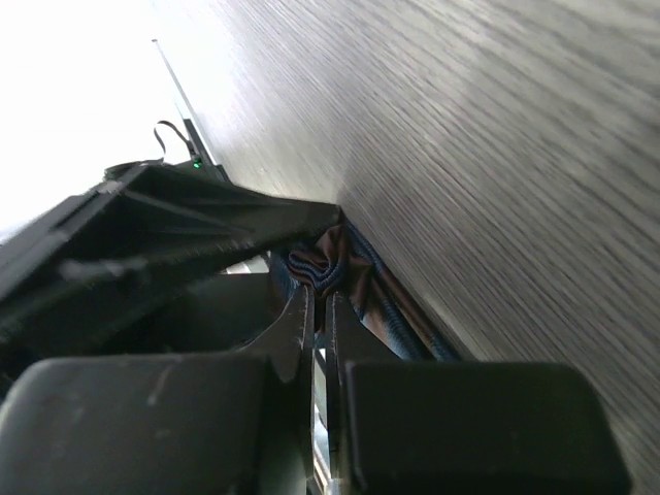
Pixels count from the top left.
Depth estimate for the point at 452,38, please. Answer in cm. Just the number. 7.8
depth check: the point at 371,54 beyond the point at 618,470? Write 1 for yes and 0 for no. 1
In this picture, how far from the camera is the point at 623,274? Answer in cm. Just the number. 6.4
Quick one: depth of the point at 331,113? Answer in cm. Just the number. 14.0
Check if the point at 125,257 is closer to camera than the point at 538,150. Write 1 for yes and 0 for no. 0
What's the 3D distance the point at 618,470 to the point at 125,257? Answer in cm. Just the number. 14.3
